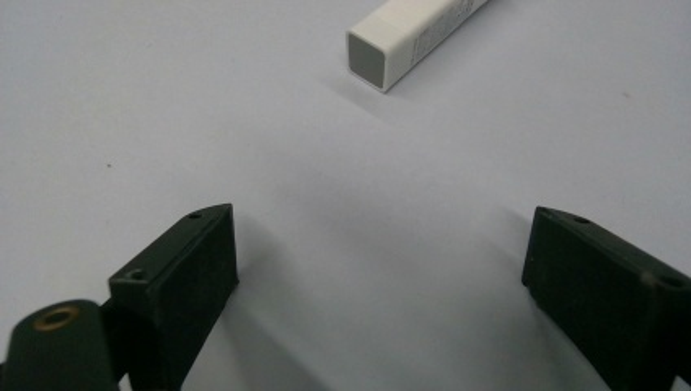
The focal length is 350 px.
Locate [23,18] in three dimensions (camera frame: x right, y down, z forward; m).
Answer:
(-0.144, -0.080, 0.159)

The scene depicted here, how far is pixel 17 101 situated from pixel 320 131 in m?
0.117

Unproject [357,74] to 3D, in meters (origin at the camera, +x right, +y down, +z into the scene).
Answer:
(0.005, -0.046, 0.133)

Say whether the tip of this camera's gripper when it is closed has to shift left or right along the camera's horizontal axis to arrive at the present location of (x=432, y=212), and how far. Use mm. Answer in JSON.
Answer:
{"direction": "right", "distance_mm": 18}

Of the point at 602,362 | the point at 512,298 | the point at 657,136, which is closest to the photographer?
the point at 602,362

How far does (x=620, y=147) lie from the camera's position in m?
0.119

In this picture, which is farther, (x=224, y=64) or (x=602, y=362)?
(x=224, y=64)

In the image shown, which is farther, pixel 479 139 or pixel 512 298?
pixel 479 139

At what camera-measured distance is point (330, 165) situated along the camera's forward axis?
117mm

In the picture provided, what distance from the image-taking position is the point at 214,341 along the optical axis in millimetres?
92

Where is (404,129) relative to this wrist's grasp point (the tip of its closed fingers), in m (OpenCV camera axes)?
(0.012, -0.032, 0.011)

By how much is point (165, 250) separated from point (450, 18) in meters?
0.127

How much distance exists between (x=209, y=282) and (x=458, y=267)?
0.066 meters

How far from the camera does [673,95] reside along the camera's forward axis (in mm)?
129

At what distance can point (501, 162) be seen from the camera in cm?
11.7

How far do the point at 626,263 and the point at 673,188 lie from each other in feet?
0.251

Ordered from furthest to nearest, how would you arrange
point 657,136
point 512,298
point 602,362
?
point 657,136 > point 512,298 > point 602,362

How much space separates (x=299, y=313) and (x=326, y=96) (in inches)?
3.08

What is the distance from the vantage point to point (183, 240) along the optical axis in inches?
2.73

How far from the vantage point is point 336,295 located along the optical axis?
9.7 centimetres

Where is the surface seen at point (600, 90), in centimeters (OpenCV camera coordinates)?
(9.6, -4.0, 13.1)

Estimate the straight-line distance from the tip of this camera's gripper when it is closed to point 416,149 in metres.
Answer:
0.030

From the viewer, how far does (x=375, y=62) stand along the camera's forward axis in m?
0.122

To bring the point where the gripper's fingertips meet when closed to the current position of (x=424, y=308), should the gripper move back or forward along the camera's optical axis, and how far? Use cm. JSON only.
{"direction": "back", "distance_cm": 1.7}

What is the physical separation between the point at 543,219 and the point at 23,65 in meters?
0.196

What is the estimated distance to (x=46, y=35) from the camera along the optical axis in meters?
0.153
